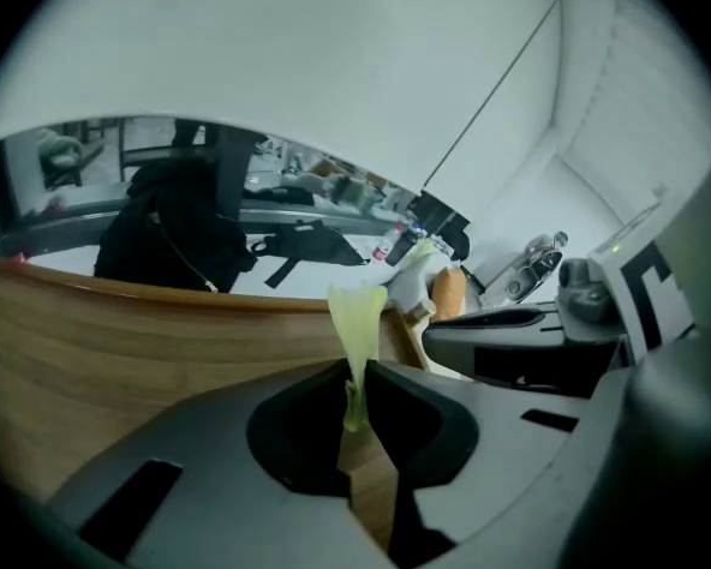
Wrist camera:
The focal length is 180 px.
Input: How far is the point at [348, 265] from where the picture was taken (inches)?
Output: around 30.3 inches
Input: How far is the point at [219, 309] from where the picture was taken (inches)?
Output: around 5.3 inches
Input: How far is the point at [215, 349] from where the picture was taken (inches)?
Output: around 4.6 inches
Input: How far is the point at [441, 231] from where the picture was taken (inches)?
Output: around 69.5 inches
Input: How far is the point at [414, 383] from where the picture was taken (inches)?
Output: around 2.8 inches
